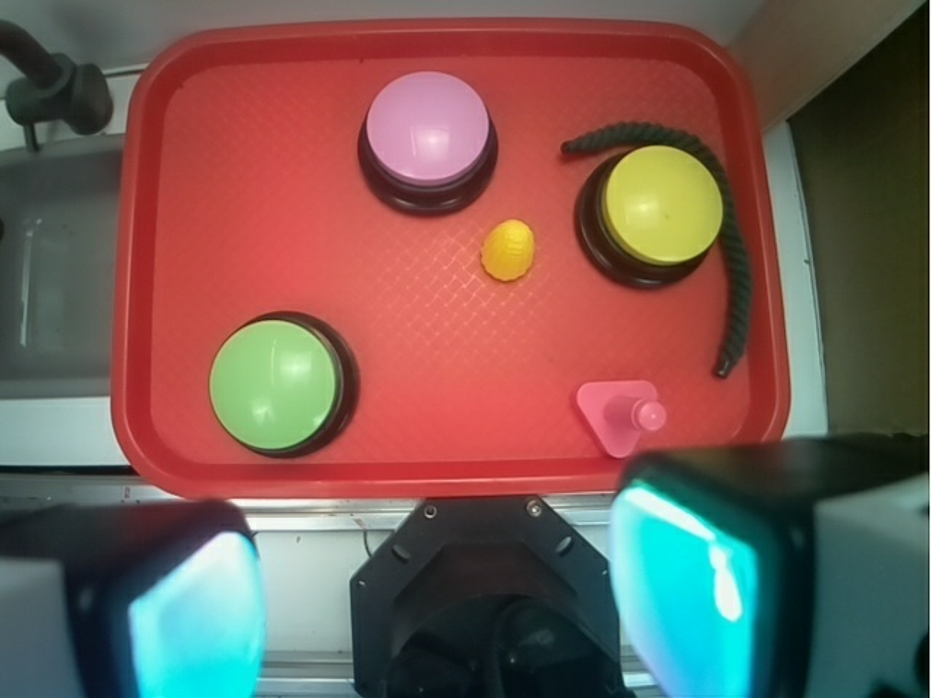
Picture-wise, does getting the green button located at 272,377 to the red tray located at 250,217 require moving it down or up?
Up.
the spot where the yellow button located at 661,199 is: what camera-relative move (left/right, up/down, forward/back) gets the green button located at 272,377 there? In mm, please.
Right 212 millimeters, then up 99 millimeters, then forward 14 millimeters.
in this photo, which way does the red tray located at 250,217 have to slide to end up at the yellow button located at 661,199: right or left?
Right.
Is the 30 millimeters finger gap too small to fit the green button located at 272,377? (yes/no)
Yes.
Is the yellow button located at 661,199 narrow enough to go between the gripper's fingers at their full opening of 200 millimeters? (yes/no)
Yes.
